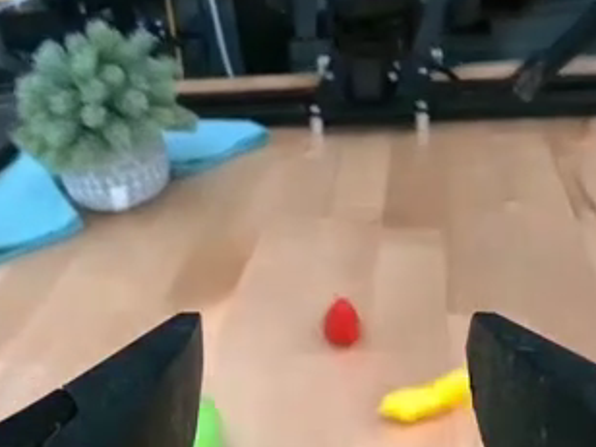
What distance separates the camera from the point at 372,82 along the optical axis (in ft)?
2.061

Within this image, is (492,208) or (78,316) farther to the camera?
(492,208)

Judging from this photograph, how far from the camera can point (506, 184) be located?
512 mm

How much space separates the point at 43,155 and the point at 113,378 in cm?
45.5

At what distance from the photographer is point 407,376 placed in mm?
339

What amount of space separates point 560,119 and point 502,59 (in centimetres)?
11.1

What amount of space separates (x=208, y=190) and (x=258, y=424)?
28.1 centimetres

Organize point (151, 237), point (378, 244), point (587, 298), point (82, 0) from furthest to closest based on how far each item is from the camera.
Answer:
point (82, 0), point (151, 237), point (378, 244), point (587, 298)

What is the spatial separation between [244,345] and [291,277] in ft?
0.235

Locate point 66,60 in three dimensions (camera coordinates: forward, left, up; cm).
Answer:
(49.3, 18.4, 12.9)

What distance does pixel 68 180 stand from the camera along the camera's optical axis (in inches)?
20.51

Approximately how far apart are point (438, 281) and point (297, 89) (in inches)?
14.39

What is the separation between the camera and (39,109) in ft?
1.590

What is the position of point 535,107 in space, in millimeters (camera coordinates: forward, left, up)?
(610, -228, 111)

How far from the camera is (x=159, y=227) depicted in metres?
0.513

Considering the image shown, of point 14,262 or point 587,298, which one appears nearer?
point 587,298

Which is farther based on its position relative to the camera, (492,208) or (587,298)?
(492,208)

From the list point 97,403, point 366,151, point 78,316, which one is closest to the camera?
point 97,403

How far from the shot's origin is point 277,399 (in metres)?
0.335

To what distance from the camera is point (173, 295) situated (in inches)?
16.93

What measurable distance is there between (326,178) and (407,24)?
175mm

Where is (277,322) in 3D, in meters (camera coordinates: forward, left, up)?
(0.393, 0.013, -0.062)

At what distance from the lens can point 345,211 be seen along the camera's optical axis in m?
0.504
